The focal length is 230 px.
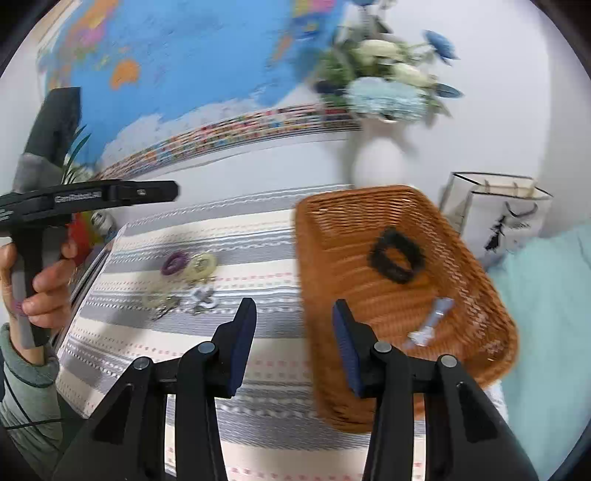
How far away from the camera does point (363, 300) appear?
23.7 cm

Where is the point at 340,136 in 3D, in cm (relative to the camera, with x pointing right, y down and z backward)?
(8.5, -20.5, -38.6)

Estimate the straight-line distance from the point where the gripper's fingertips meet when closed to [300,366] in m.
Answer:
0.120

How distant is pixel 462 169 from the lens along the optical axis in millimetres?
388

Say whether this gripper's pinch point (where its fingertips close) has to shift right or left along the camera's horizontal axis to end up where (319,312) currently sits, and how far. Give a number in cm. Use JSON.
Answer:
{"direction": "right", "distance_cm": 2.0}

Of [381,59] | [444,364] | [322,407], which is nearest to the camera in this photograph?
[444,364]

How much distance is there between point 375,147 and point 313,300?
24.2 cm

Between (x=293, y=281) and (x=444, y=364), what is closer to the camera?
(x=444, y=364)

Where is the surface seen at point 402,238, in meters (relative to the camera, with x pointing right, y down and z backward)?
(0.135, -0.009, -0.261)

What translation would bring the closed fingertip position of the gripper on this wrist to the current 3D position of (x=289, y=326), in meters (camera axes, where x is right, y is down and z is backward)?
(-0.007, 0.055, -0.121)

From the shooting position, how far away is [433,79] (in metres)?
0.262

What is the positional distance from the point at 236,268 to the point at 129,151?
0.402 metres

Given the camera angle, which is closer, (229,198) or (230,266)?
(230,266)

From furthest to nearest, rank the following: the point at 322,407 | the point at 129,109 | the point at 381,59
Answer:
the point at 129,109 > the point at 381,59 > the point at 322,407

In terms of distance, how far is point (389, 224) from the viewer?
0.333m

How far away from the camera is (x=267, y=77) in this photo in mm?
316

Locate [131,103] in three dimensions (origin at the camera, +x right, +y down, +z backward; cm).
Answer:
(-35.2, -30.7, -32.0)

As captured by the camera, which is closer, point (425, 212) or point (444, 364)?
point (444, 364)

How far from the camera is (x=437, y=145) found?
36.6cm

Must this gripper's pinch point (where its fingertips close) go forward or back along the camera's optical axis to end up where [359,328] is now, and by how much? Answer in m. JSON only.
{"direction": "back", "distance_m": 0.040}

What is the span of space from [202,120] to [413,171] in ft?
1.443

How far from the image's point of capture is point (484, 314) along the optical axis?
15.8 centimetres

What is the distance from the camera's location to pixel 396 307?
223 mm

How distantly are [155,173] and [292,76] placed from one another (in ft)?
1.206

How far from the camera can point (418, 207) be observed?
28.8cm

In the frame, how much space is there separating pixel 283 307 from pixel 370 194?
19.8 cm

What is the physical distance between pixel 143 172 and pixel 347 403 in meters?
0.582
